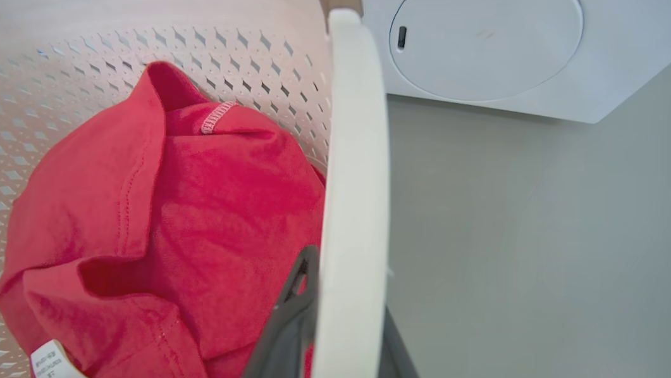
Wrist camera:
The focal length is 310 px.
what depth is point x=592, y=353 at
Around 7.0 inches.

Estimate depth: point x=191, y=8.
Around 6.6 inches.

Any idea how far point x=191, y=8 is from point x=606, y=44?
Around 9.9 inches.

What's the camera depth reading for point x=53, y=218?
Around 6.5 inches.

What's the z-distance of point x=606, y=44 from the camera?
Around 8.2 inches.

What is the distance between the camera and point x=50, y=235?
Around 6.3 inches.

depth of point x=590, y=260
Around 7.7 inches.

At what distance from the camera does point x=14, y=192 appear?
Around 7.8 inches.

